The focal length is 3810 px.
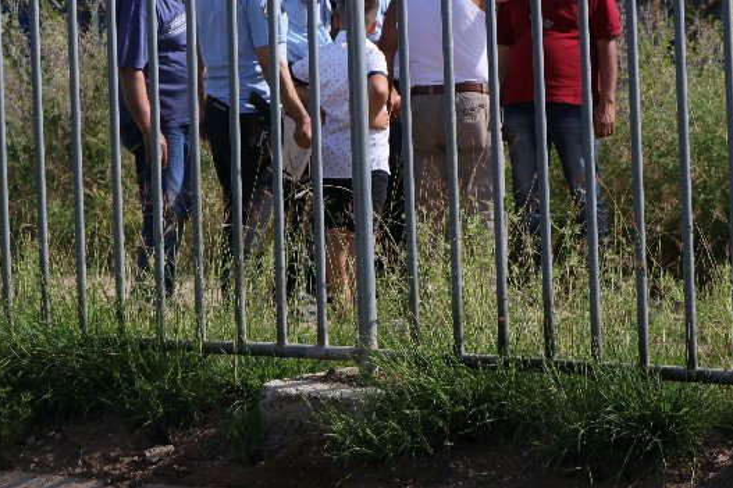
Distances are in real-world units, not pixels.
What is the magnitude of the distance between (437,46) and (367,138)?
3708 mm

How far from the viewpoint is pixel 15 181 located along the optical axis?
20339 millimetres

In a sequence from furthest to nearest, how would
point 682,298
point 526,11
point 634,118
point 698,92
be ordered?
point 698,92, point 526,11, point 682,298, point 634,118

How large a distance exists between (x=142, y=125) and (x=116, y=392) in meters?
2.79

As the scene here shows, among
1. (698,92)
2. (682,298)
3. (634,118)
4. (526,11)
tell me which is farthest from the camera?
(698,92)

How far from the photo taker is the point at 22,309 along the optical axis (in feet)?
41.3

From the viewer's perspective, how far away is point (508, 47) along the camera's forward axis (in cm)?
1644

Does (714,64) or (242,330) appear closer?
(242,330)

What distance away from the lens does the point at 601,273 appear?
11.8m

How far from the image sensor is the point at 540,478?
10759 millimetres

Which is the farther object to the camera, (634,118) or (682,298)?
(682,298)

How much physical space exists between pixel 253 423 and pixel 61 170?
867cm

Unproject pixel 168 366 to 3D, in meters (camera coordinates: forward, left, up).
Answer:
(12.09, 0.63, -0.39)

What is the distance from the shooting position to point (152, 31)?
1191cm

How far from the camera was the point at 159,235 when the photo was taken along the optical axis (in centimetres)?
1184

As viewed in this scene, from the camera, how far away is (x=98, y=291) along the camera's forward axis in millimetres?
12640

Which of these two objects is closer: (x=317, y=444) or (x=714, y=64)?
(x=317, y=444)

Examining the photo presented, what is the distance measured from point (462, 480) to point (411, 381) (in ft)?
1.21

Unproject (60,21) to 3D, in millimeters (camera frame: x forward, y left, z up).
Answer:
(24130, 1936, 1408)

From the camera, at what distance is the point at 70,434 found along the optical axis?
485 inches

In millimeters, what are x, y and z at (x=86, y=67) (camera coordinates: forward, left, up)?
(21364, 1566, 989)

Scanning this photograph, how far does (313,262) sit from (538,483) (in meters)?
2.45

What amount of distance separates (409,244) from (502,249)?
0.34m
